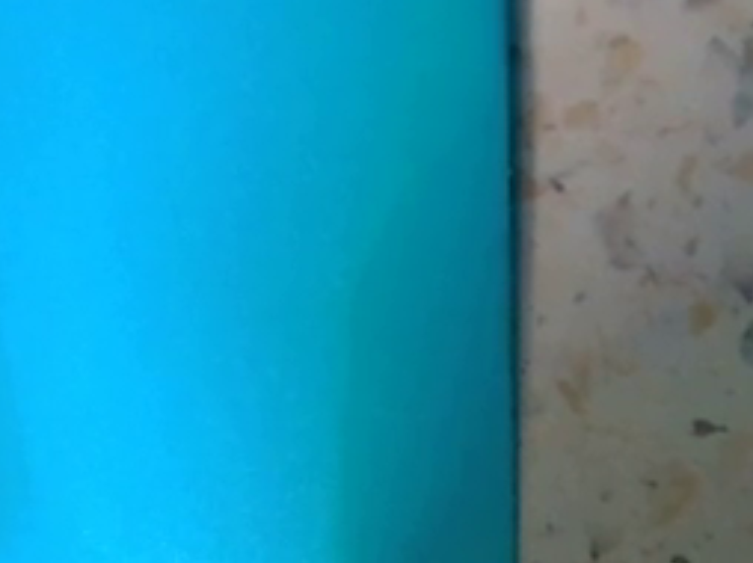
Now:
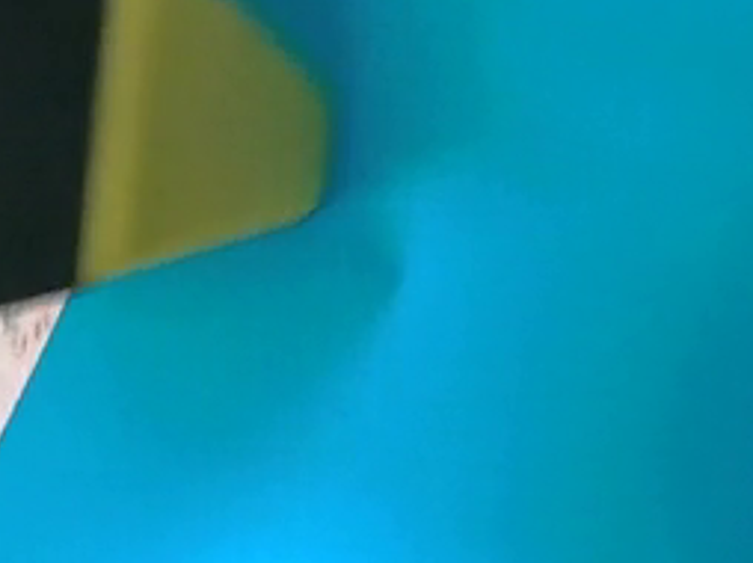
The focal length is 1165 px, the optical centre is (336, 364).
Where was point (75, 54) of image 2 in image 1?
out of view
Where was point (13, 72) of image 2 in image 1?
out of view
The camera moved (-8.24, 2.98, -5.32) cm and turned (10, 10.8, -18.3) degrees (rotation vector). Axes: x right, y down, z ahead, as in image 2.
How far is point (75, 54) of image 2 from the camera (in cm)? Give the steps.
Match in image 1: out of view, so can't triangulate
Depth: about 10.7 cm
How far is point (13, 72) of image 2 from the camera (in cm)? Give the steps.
Match in image 1: out of view, so can't triangulate
Depth: about 10.5 cm
